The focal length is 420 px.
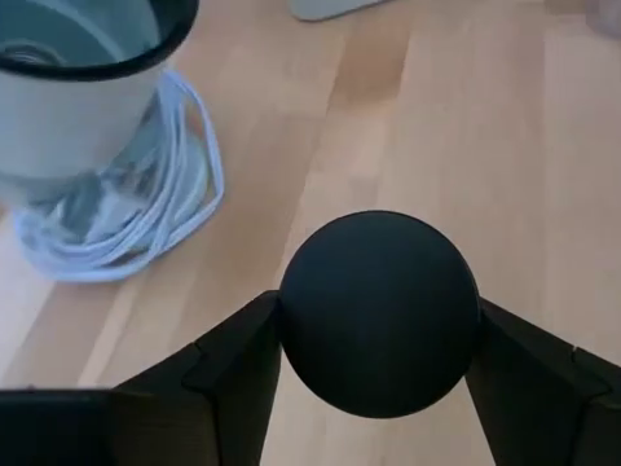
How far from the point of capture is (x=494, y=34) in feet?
0.977

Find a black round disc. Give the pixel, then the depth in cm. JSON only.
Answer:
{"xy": [379, 312], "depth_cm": 9.4}

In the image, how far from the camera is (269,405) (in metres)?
0.092

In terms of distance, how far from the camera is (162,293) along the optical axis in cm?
24.9

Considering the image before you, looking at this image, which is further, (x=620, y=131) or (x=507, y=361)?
(x=620, y=131)

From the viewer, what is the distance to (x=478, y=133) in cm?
25.9

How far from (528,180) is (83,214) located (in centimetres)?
25.1

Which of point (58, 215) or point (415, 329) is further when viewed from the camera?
point (58, 215)

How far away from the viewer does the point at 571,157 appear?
23.7cm

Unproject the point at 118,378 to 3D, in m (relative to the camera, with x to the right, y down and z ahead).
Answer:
(-0.103, 0.078, 0.228)

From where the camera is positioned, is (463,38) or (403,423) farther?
(463,38)

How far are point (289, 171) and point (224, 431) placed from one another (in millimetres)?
220

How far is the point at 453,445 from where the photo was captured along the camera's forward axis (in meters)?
0.181

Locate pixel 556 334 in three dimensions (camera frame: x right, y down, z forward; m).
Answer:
(0.118, 0.049, 0.194)

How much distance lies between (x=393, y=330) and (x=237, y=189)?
0.200m

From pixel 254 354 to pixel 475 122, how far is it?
238 mm

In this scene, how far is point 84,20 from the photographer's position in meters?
0.218

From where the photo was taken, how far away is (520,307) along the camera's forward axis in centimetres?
20.3
